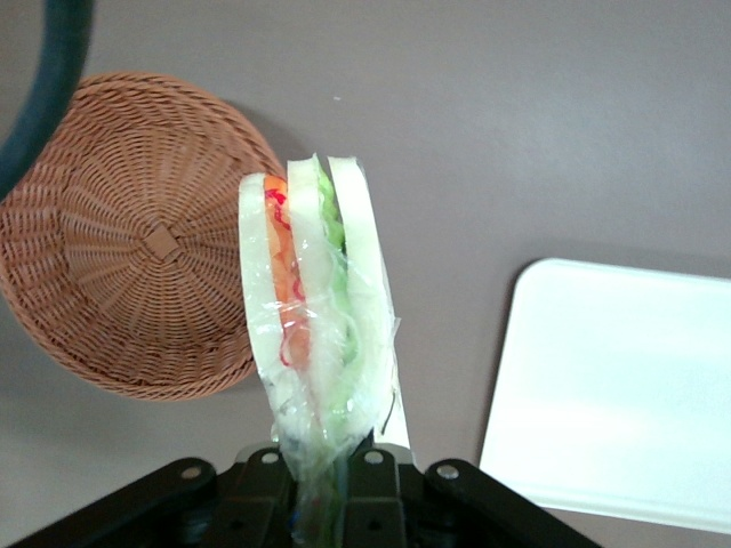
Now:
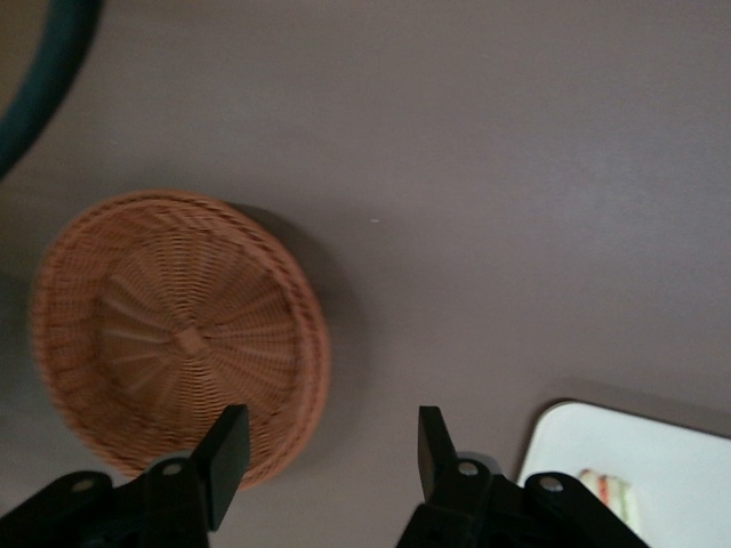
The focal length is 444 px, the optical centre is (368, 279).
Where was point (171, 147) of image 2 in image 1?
[120, 42]
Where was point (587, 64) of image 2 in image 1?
out of view
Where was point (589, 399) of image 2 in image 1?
[563, 254]
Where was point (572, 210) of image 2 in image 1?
[528, 63]
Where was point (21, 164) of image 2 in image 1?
out of view
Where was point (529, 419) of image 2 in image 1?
[508, 284]
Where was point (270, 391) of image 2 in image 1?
hidden
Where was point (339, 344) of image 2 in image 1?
hidden
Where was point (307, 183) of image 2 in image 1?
[265, 65]
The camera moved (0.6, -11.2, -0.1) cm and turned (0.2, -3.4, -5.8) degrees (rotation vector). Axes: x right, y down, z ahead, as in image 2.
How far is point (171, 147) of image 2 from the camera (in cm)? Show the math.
Same point in image 1: (120, 42)
Lens distortion: small
With the camera's turn undone = (120, 42) rotated by (-0.2, 3.4, 5.8) degrees = (178, 29)
Disparity in y = 29 - 147 = -118 px
Pixels from centre = 29 - 279 = -250 px
Depth = (focal length * move down - pixels from centre * move ahead) / disparity = (444 * (-11.2) - (-250) * (-0.1)) / (-118) = (-4972.8 - 25) / (-118) = -4997.8 / (-118) = 42.4 cm
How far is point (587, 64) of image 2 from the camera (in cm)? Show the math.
Same point in image 1: out of view, so can't triangulate
Depth: about 35.4 cm
